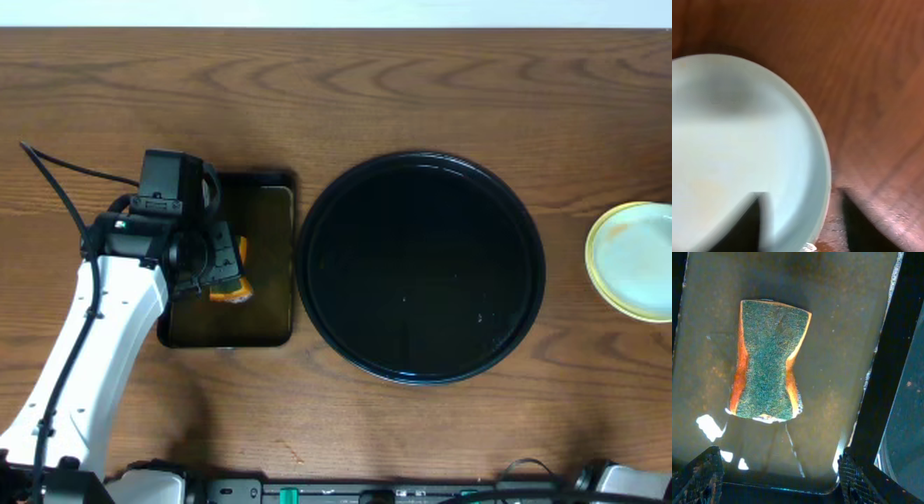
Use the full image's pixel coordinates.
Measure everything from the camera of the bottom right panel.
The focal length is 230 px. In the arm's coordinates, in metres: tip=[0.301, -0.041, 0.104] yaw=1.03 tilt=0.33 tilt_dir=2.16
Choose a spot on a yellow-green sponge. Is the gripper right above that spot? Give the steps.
Yellow-green sponge: at (767, 360)
Going straight down, the gripper lands at: (765, 404)
Error right in the image ≈ 0.001 m
Error up in the image ≈ 0.035 m
Image right, in the arm's axes = (cos(yaw), sin(yaw)) = (cos(1.03), sin(1.03)) = (0.515, 0.857)
Image up, in the arm's axes = (-sin(yaw), cos(yaw)) = (-0.857, 0.515)
Move = error right × image right + error up × image up = 0.001 × (0.515, 0.857) + 0.035 × (-0.857, 0.515) = (-0.029, 0.019) m
Target = tip + move = (0.301, -0.041) + (-0.029, 0.019) = (0.272, -0.022) m
Length of the move = √((-0.029)² + 0.019²) = 0.035 m
Lined up (within 0.02 m)? 0.035 ≥ 0.02, so no
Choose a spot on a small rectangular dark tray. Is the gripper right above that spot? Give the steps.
Small rectangular dark tray: at (695, 335)
Going straight down, the gripper lands at: (765, 404)
Error right in the image ≈ -0.055 m
Error up in the image ≈ 0.053 m
Image right, in the arm's axes = (cos(yaw), sin(yaw)) = (cos(1.03), sin(1.03)) = (0.515, 0.857)
Image up, in the arm's axes = (-sin(yaw), cos(yaw)) = (-0.857, 0.515)
Move = error right × image right + error up × image up = -0.055 × (0.515, 0.857) + 0.053 × (-0.857, 0.515) = (-0.074, -0.020) m
Target = tip + move = (0.301, -0.041) + (-0.074, -0.020) = (0.227, -0.061) m
Length of the move = √((-0.074)² + (-0.020)²) = 0.077 m
Lined up (within 0.02 m)? 0.077 ≥ 0.02, so no
